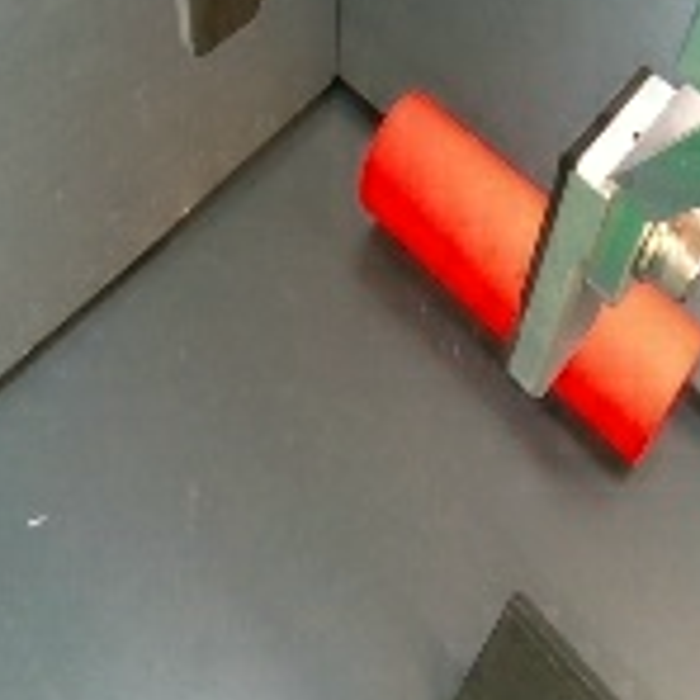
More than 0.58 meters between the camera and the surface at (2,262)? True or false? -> false
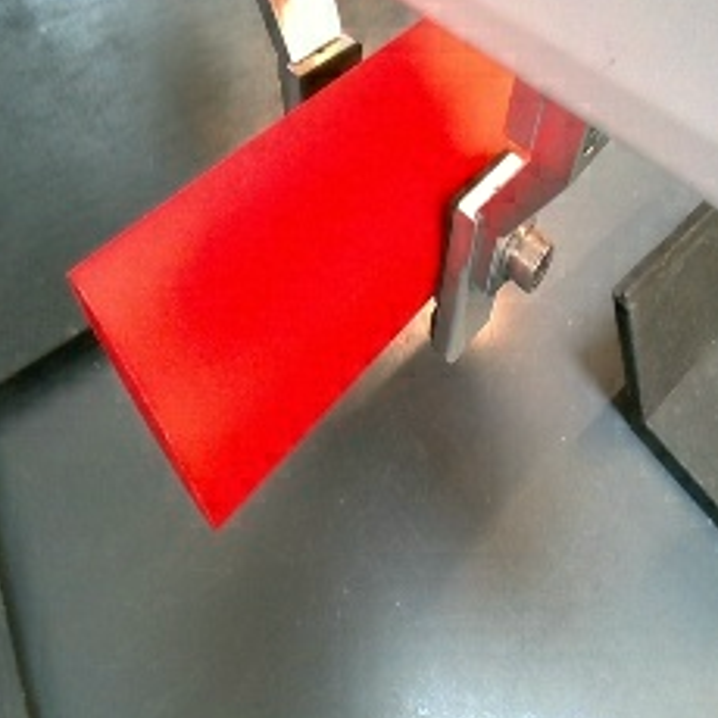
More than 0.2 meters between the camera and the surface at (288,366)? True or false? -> false
